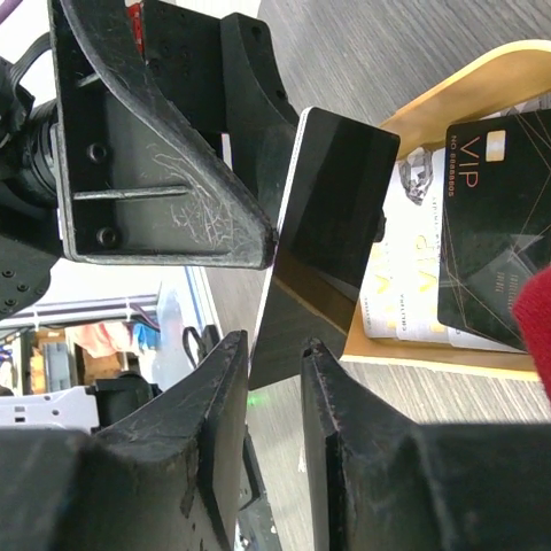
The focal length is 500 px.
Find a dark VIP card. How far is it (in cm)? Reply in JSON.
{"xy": [503, 149], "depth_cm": 18.3}
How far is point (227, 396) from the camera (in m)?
0.096
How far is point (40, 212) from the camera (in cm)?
28.2
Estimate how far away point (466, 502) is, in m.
0.031
